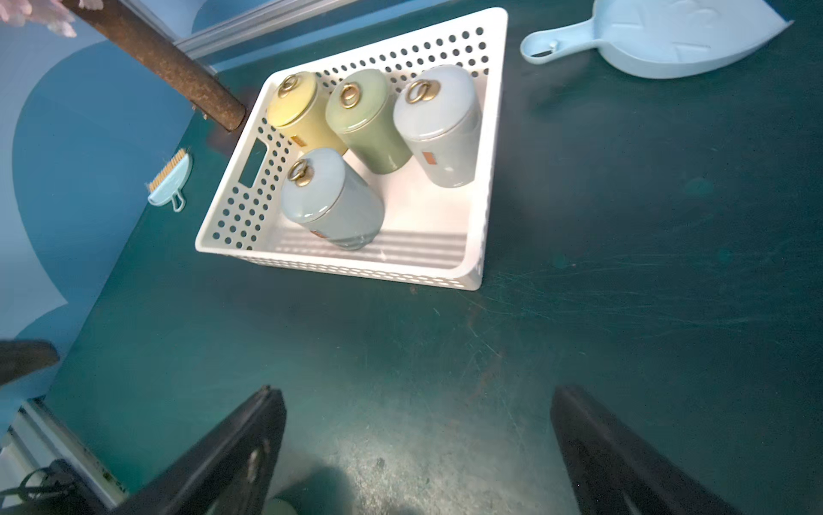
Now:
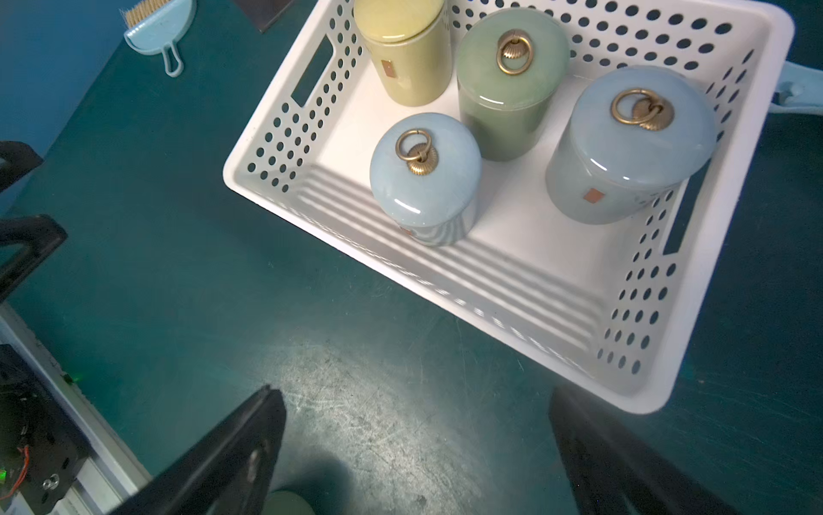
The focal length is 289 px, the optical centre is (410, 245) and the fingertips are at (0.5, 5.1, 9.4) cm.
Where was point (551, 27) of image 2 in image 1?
[373, 73]
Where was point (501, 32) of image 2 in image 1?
[341, 88]
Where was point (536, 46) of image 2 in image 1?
[362, 86]
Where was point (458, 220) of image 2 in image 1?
[357, 216]
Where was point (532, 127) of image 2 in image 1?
[399, 142]
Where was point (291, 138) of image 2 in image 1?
[246, 211]
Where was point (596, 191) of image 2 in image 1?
[426, 153]
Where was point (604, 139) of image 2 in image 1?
[408, 118]
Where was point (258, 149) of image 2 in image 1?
[219, 222]
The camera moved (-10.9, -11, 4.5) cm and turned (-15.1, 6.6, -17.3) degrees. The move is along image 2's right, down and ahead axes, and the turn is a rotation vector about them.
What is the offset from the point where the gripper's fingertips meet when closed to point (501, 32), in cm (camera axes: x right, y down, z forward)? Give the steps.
Same point in image 1: (341, 88)
Lens distortion: small
Corrected for the turn = (341, 88) rotated by (15.1, -6.6, 17.3) degrees = (362, -61)
Parallax in x = 362 - 501 = -139 px
Pixels from centre = 362 - 410 = -48 px
Depth = (focal length · move right - pixels from centre · move ahead) / parallax = (289 · (-10.9) - (-48) · 4.5) / (-139) = (-3150.1 - (-216)) / (-139) = -2934.1 / (-139) = 21.1 cm
Right of the camera ≈ 6.6 cm
Down from the camera ≈ -14.5 cm
Offset = (right, down, depth) - fingertips = (6.6, -14.5, 21.1) - (0.5, 5.1, 9.4) = (6.1, -19.6, 11.7) cm
Would the fingertips close on that exact spot? no
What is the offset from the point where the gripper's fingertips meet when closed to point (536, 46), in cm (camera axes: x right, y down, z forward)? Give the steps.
Same point in image 1: (362, 86)
Lens distortion: small
Corrected for the turn = (362, 86) rotated by (15.1, -6.6, 17.3) degrees = (388, -52)
Parallax in x = 388 - 536 = -148 px
Pixels from centre = 388 - 410 = -22 px
Depth = (focal length · move right - pixels from centre · move ahead) / parallax = (289 · (-10.9) - (-22) · 4.5) / (-148) = (-3150.1 - (-99)) / (-148) = -3051.1 / (-148) = 20.6 cm
Right of the camera ≈ 9.0 cm
Down from the camera ≈ -13.2 cm
Offset = (right, down, depth) - fingertips = (9.0, -13.2, 20.6) - (0.5, 5.1, 9.4) = (8.5, -18.3, 11.2) cm
Would the fingertips close on that exact spot? no
